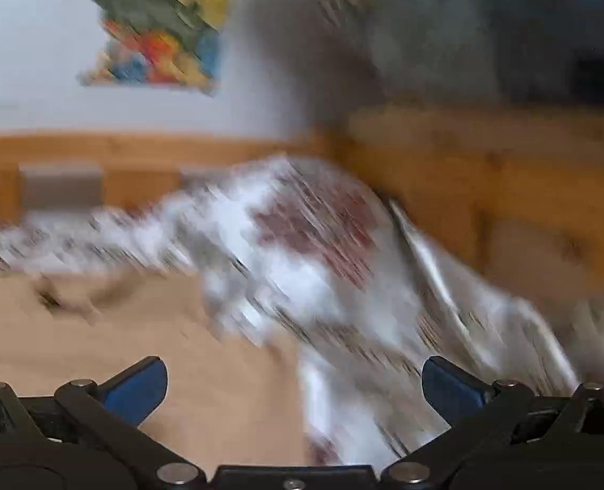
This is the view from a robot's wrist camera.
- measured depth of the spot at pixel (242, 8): 60.4 centimeters
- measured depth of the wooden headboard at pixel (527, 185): 31.0 centimeters
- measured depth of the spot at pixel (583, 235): 26.3 centimeters
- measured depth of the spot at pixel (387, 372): 25.9 centimeters
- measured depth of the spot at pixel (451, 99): 38.8 centimeters
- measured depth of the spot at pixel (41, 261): 39.3 centimeters
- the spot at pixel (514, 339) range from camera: 23.8 centimeters
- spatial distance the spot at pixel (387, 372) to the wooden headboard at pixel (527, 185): 20.8 centimeters
